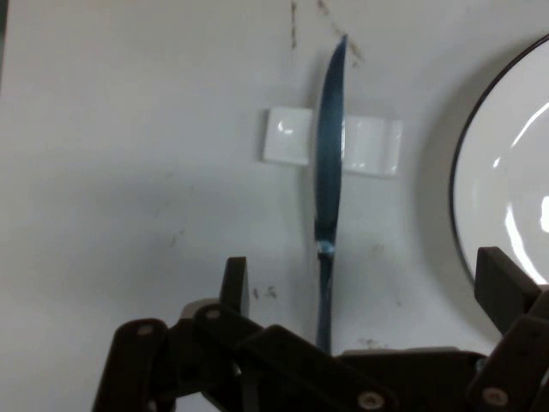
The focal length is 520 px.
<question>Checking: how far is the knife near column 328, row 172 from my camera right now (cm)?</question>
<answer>28.0</answer>
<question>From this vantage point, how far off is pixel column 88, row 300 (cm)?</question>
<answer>31.6</answer>
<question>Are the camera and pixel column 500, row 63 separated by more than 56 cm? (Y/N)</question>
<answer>N</answer>
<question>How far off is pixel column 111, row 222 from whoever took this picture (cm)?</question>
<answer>31.6</answer>
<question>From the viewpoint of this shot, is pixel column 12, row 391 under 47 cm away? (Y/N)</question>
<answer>Y</answer>
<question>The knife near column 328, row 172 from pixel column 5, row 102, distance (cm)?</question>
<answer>20.9</answer>
